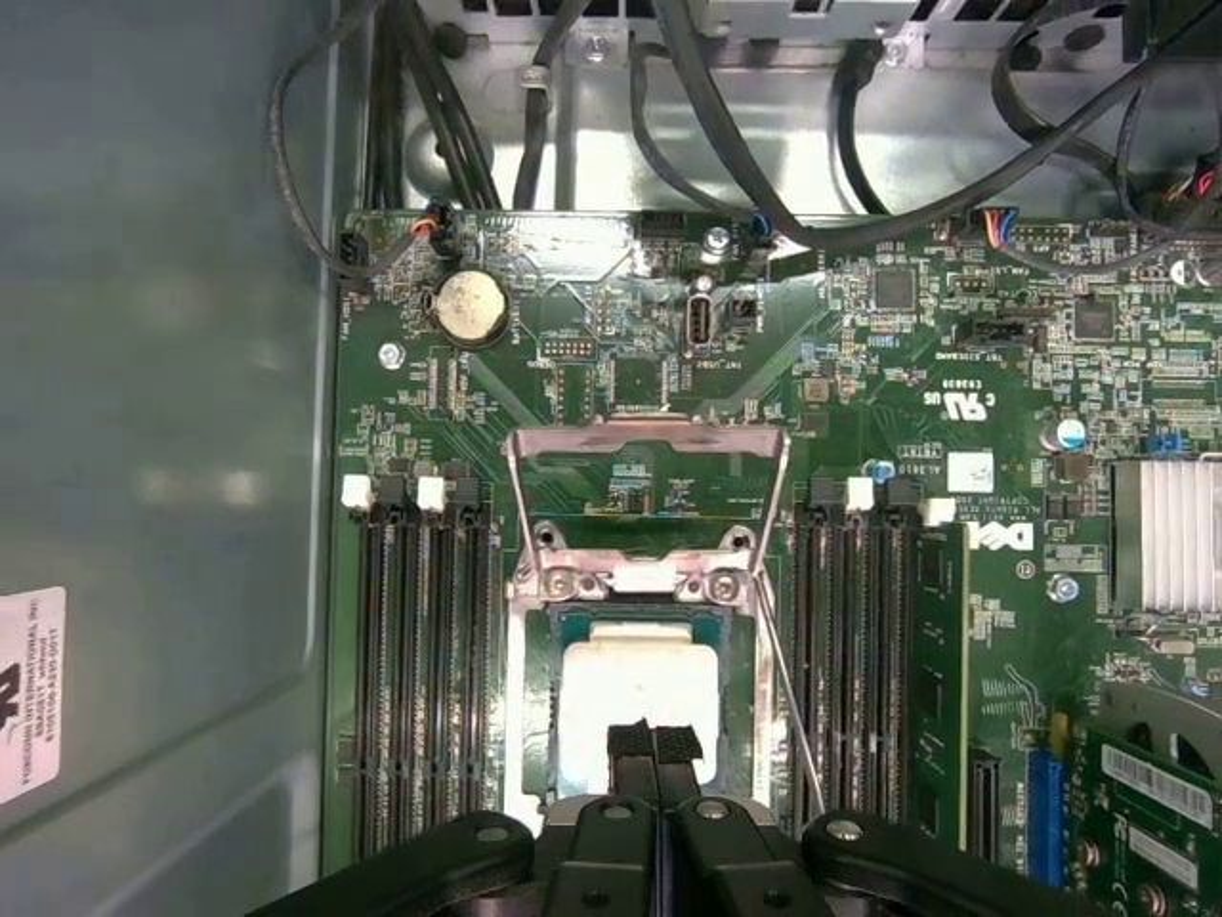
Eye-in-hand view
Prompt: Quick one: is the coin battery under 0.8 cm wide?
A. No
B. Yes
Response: A

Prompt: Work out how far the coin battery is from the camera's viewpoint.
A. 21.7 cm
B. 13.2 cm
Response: A

